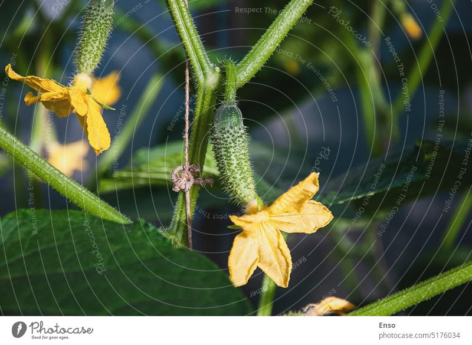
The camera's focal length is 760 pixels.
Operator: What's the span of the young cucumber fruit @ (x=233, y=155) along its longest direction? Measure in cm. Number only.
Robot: 3.9
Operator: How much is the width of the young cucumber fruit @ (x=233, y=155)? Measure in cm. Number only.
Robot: 1.3
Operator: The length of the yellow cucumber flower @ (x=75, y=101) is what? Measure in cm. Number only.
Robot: 4.7
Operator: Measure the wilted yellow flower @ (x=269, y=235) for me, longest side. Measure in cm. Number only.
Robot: 4.9
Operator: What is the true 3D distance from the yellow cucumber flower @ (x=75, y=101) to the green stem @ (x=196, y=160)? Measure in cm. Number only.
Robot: 5.3
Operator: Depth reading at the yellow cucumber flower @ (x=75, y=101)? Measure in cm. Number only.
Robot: 29.9
